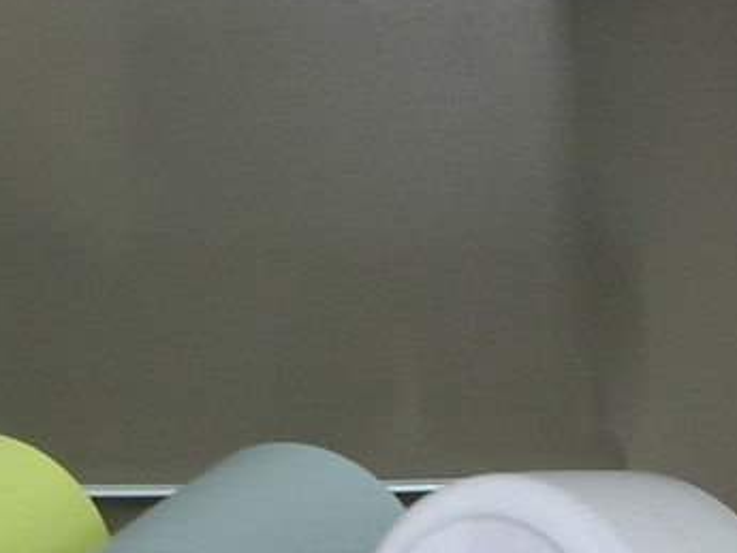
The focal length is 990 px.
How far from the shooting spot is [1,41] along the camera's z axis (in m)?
0.344

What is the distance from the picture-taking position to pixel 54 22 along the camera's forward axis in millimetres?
344

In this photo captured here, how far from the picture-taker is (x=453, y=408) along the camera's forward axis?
327 mm

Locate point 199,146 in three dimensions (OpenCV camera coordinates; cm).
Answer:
(-5.8, -4.5, 33.8)

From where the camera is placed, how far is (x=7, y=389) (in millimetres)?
336

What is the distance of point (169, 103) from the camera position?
339mm

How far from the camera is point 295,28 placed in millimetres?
339

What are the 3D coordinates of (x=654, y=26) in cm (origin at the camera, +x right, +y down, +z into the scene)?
(9.8, -8.6, 33.1)

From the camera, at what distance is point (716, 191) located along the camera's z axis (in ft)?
1.071

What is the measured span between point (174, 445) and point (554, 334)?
130 mm

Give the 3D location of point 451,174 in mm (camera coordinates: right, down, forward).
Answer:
(28, -35, 332)

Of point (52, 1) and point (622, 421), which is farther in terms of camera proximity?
point (52, 1)

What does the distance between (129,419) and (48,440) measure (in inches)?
1.09

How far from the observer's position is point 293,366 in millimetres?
331

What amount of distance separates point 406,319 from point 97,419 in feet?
0.353

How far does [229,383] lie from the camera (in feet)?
1.087

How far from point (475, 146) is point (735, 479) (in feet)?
0.450

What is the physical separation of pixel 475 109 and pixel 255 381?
11.7 cm

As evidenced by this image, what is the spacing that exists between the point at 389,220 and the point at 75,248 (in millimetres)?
107
